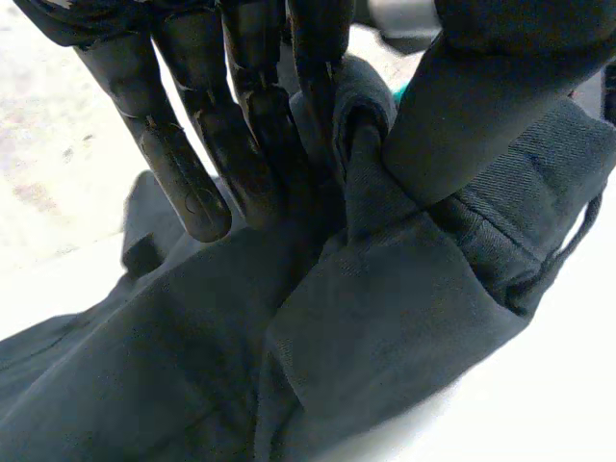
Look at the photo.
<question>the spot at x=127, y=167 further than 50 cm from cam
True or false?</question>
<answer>True</answer>
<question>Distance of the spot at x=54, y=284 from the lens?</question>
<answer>48.1 cm</answer>
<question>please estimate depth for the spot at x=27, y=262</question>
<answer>58.2 cm</answer>
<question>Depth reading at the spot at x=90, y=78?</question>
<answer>60.3 cm</answer>
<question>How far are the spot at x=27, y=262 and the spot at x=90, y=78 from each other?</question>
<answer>30.8 cm</answer>
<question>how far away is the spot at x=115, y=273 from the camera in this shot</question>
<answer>46.2 cm</answer>
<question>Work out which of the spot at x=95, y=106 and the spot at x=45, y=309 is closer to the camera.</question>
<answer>The spot at x=45, y=309</answer>
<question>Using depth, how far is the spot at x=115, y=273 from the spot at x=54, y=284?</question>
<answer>9.4 cm</answer>
